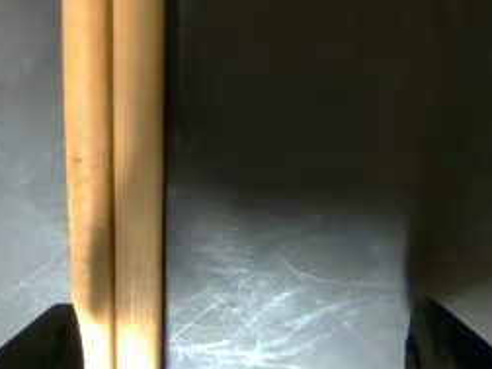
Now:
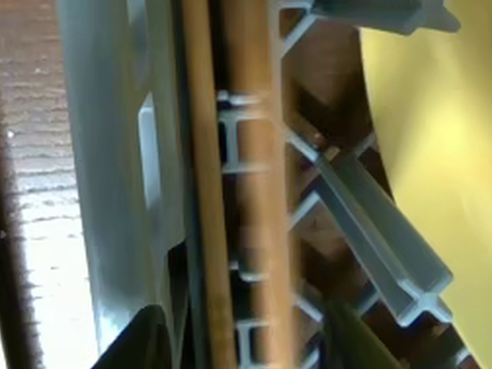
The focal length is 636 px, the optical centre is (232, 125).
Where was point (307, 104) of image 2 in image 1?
out of view
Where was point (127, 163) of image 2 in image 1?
moved
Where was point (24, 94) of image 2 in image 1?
out of view
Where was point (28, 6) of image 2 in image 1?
out of view
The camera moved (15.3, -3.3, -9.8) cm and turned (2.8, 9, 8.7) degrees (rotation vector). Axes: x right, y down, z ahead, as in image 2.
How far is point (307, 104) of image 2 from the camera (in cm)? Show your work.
In image 1: out of view, so can't triangulate
Depth ≈ 19.1 cm
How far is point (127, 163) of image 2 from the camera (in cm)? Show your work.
In image 1: it moved, so can't triangulate
Depth ≈ 9.4 cm
